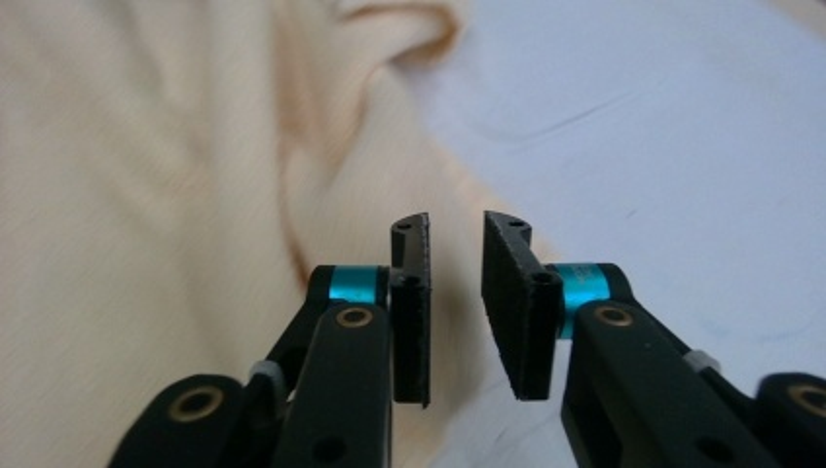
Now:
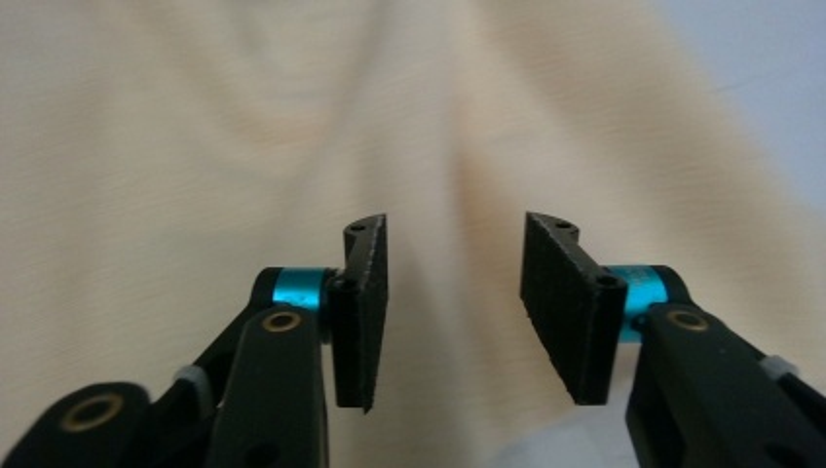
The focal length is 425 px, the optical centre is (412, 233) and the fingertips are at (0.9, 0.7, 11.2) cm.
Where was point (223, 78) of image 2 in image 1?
[121, 116]
